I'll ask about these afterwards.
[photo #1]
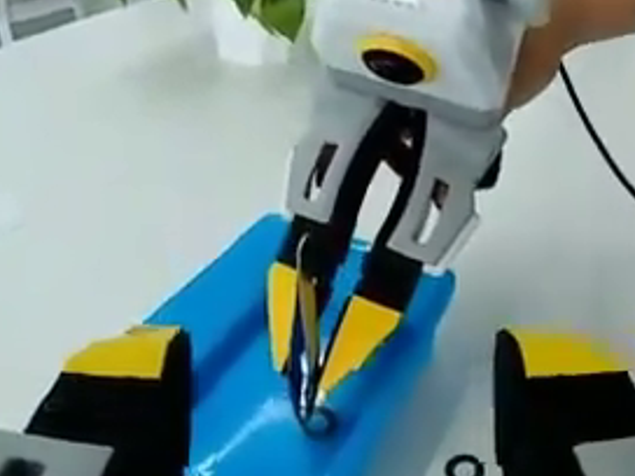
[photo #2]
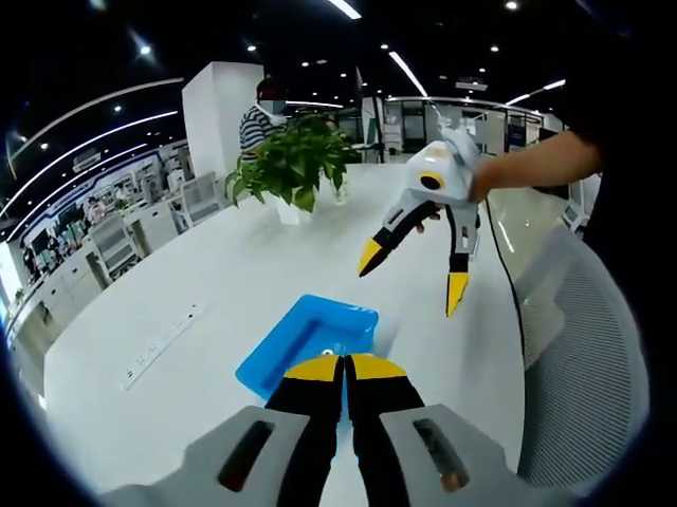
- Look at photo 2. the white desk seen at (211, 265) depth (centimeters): 55.1
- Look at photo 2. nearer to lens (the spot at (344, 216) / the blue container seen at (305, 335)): blue container seen at (305, 335)
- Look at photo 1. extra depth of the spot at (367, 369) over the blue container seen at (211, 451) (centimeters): 4.0
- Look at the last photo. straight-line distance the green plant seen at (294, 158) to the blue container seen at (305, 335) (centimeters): 43.4
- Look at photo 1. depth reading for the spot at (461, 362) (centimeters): 27.5
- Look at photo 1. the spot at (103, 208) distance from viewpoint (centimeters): 39.8
